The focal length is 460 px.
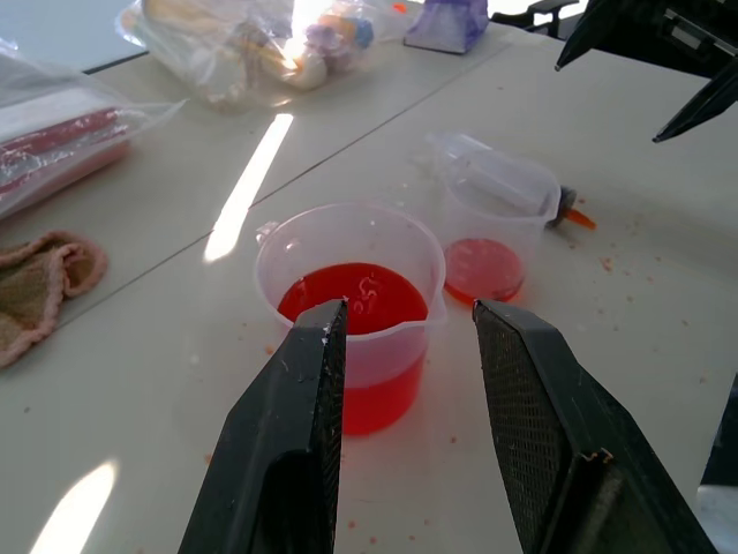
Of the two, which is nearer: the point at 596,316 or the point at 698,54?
the point at 698,54

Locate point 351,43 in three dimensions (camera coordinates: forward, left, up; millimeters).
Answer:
(568, 18, 293)

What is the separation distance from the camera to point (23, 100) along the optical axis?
0.43 metres

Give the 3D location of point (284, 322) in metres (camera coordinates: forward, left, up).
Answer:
(0.200, 0.036, -0.020)

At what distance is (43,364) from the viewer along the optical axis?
0.992ft

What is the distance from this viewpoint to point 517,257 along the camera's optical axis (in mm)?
324

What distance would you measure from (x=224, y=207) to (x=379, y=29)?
1.306 ft

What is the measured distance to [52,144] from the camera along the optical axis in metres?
0.39

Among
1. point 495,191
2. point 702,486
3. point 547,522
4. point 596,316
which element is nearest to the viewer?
point 547,522

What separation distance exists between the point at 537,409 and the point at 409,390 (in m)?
0.20

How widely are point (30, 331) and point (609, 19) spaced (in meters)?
0.42

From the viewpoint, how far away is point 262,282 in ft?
0.75

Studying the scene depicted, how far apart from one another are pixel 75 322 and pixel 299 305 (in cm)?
18.3

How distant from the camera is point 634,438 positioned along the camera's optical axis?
0.203ft

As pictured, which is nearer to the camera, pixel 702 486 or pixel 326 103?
pixel 702 486

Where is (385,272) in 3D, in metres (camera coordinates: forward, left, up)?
(0.271, -0.012, 0.003)

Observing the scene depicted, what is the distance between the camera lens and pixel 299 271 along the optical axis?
265 millimetres

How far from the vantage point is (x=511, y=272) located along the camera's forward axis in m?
0.32

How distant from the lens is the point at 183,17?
1.827 ft

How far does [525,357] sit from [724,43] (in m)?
0.28

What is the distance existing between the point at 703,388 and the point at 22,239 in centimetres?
52.3

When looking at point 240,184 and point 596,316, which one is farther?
point 240,184

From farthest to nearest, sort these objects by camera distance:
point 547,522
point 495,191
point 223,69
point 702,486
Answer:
point 223,69
point 495,191
point 702,486
point 547,522
